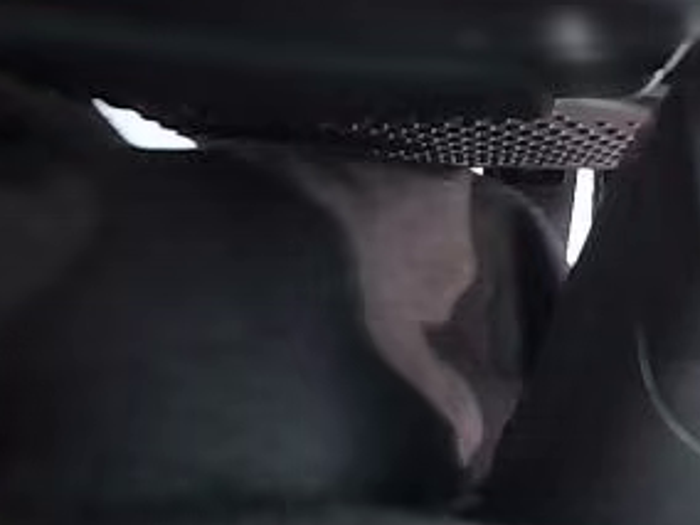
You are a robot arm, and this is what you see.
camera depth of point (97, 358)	0.058 m
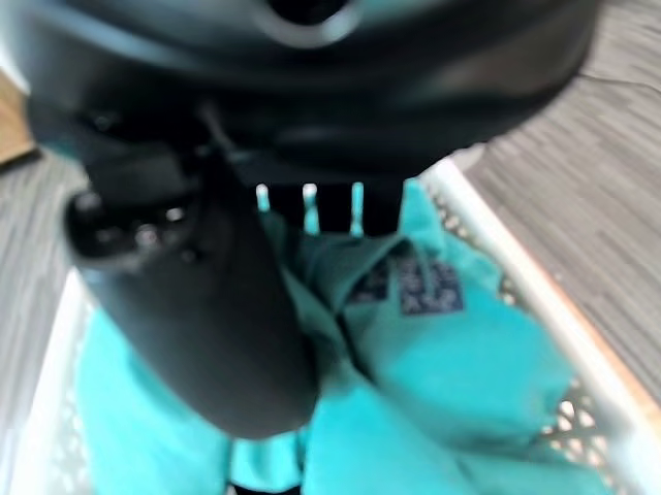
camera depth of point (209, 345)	0.053 m
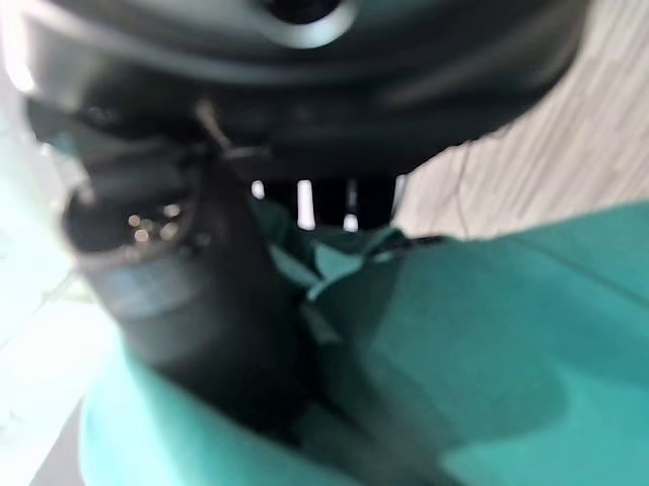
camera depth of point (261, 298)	0.063 m
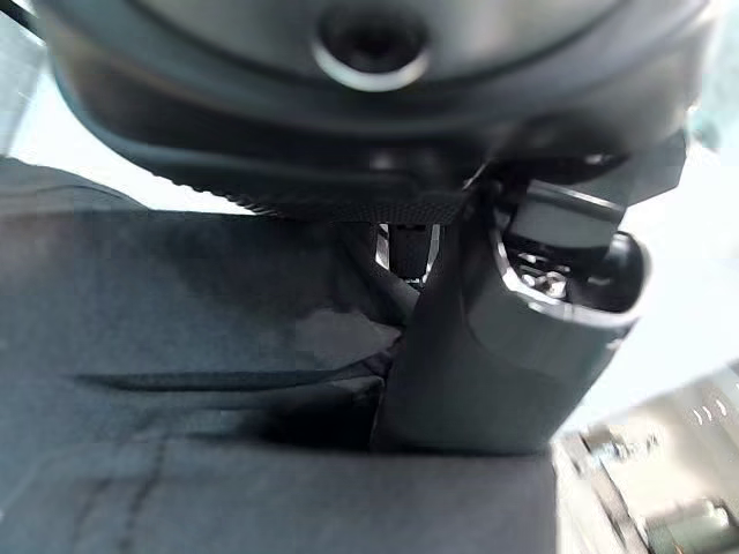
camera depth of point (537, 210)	0.058 m
